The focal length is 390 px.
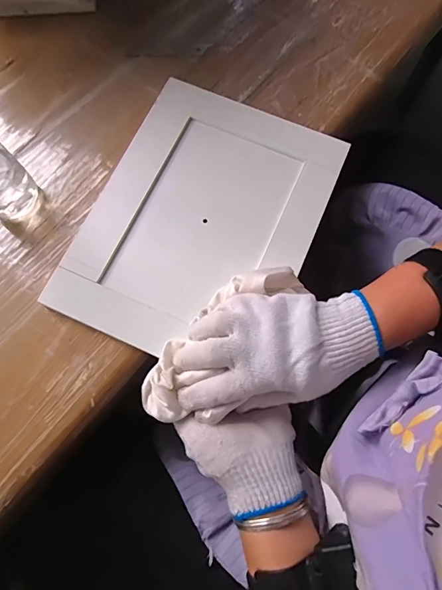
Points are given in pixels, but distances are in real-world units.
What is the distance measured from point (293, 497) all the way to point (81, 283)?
0.263m

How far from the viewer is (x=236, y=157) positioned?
16.50 inches

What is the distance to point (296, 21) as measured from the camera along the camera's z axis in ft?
1.600

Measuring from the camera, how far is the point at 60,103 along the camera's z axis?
0.445m

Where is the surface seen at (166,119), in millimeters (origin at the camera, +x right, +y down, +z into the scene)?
(-60, -193, 429)

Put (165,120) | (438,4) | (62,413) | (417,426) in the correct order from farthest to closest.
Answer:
(438,4) > (165,120) > (62,413) > (417,426)

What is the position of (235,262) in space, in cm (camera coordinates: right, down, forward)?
(1.4, -3.2, 39.0)

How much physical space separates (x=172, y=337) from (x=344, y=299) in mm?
156

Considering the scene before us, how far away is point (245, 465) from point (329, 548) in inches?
3.07

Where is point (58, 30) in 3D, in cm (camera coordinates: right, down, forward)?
(-20.3, -32.9, 48.3)

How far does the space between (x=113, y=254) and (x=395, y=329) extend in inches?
10.47

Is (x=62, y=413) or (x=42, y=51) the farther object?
(x=42, y=51)

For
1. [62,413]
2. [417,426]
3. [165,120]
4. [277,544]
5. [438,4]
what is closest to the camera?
[417,426]

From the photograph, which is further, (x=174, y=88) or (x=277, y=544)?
(x=174, y=88)

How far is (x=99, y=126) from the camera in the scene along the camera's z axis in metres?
0.440

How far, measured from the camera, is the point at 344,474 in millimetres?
272

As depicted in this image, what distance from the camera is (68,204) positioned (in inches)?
16.23

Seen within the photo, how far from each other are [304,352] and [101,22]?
491 mm

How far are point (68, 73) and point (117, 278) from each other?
0.276 metres

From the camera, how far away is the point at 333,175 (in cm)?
41.6

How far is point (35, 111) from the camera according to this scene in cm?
44.9

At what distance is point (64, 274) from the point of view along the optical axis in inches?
14.68

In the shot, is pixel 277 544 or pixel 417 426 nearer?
pixel 417 426
